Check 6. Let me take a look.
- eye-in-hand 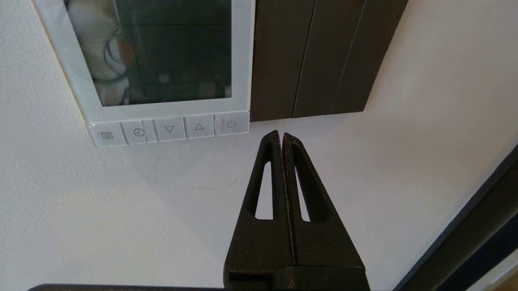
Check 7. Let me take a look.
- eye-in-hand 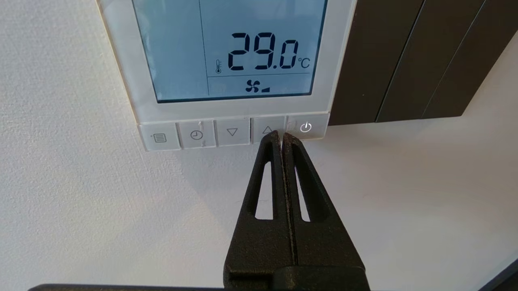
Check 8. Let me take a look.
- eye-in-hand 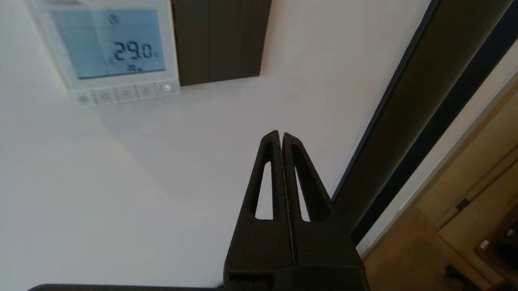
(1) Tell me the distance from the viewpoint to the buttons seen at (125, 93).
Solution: roughly 234 millimetres
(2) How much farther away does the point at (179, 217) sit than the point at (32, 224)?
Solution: roughly 110 millimetres
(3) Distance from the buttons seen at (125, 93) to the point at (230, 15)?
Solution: roughly 115 millimetres
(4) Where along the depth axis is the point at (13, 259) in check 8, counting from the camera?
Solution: roughly 310 millimetres
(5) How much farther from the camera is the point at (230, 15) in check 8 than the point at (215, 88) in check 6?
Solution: 84 millimetres
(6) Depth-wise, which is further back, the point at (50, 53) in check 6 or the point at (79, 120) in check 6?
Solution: the point at (79, 120) in check 6
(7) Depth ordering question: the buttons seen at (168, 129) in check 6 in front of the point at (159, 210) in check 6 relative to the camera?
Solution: yes
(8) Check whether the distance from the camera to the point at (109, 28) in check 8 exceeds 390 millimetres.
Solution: no
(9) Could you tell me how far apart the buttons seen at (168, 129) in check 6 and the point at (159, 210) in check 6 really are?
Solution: roughly 86 millimetres
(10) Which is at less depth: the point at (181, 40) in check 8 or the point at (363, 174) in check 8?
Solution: the point at (181, 40) in check 8
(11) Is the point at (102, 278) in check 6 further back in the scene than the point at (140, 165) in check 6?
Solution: yes
